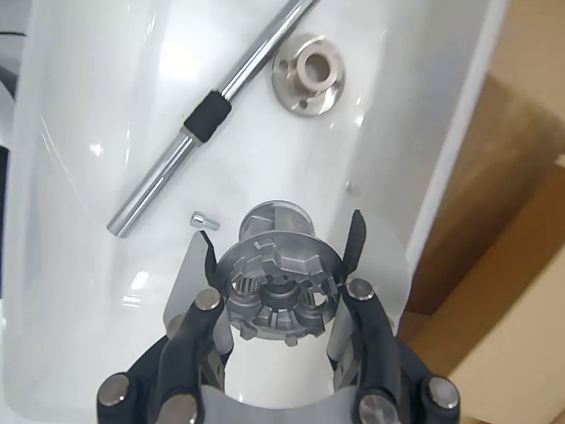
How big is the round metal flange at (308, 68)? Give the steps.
Real size ≈ 6.1 cm
Edge pixels: (308, 33), (308, 116)
Apparent size = 116 - 33 = 83 px
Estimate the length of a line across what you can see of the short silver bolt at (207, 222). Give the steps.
Real size ≈ 2.4 cm
Edge pixels: (190, 217), (219, 227)
Apparent size = √((219 - 190)² + (227 - 217)²) = 31 px
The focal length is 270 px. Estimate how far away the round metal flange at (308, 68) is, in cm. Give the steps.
Depth = focal length × real size / apparent size = 270 × 6.1 / 83 = 19.8 cm
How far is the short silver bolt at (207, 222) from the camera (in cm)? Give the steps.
Depth = focal length × real size / apparent size = 270 × 2.4 / 31 = 20.9 cm
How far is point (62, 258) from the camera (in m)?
0.198
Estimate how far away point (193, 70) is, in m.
0.194
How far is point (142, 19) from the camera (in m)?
0.179
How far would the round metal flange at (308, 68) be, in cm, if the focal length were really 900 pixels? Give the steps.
Depth = focal length × real size / apparent size = 900 × 6.1 / 83 = 66.1 cm
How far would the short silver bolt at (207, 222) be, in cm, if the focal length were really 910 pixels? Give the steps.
Depth = focal length × real size / apparent size = 910 × 2.4 / 31 = 70.5 cm
